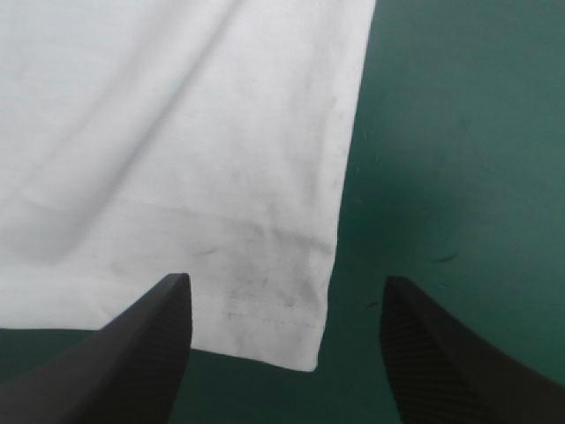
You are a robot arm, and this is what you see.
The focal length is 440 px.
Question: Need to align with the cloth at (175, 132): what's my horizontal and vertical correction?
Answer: The move is 4.0 centimeters left and 3.8 centimeters up.

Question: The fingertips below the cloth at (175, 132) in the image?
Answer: Yes.

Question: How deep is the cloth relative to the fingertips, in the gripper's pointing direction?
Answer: 5.1 centimeters in the pointing direction.

